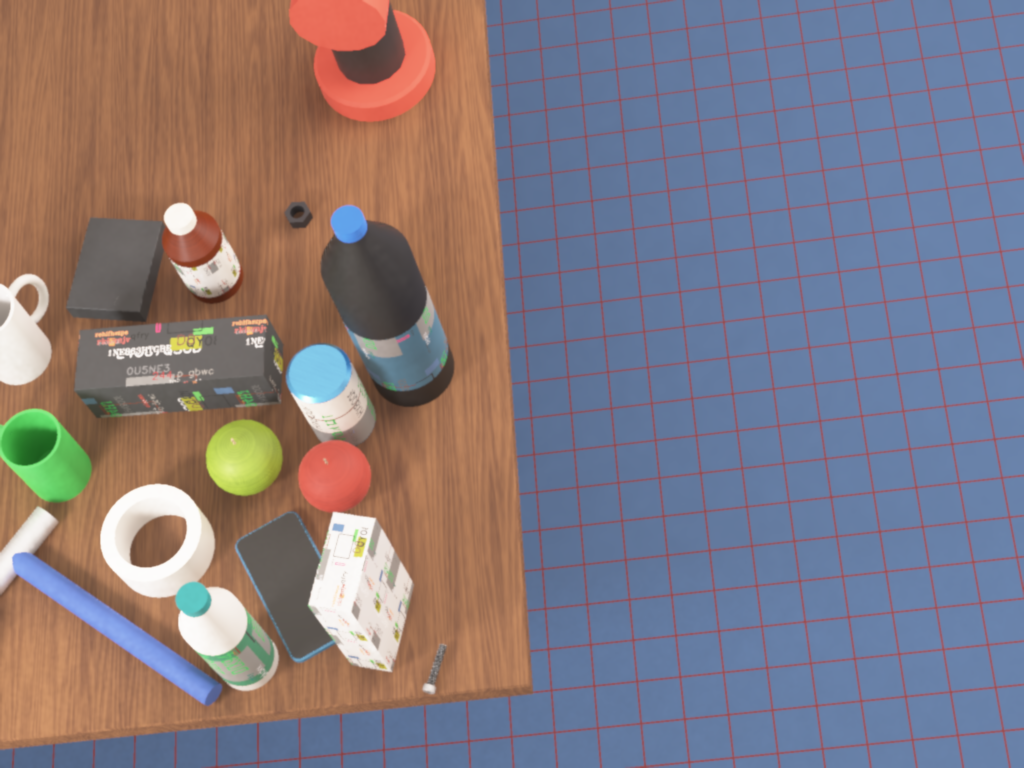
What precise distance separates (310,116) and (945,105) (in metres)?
1.14

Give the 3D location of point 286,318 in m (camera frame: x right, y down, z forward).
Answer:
(-0.242, -0.070, 2.069)

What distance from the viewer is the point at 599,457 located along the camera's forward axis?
272.6 centimetres

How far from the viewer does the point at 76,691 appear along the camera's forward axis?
1.92m

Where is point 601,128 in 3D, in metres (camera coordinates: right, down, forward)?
(0.138, -0.393, 2.962)

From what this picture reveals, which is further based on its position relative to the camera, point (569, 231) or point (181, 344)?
point (569, 231)

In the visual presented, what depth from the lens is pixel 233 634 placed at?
1776mm

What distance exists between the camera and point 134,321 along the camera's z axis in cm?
209.6

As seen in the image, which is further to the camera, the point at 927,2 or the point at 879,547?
the point at 927,2

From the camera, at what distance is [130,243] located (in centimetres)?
211.0

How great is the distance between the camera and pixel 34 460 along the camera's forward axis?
202.8 centimetres

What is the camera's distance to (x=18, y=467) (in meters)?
1.94

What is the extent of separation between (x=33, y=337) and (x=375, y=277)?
18.47 inches

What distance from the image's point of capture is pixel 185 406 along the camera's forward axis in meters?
2.03

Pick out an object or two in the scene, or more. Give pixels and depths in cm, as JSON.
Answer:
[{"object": "bottle", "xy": [386, 309], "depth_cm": 181.2}, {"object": "hammer", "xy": [96, 610], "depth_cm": 192.7}]

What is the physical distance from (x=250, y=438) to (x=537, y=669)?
0.81m

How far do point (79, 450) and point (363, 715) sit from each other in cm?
76.6
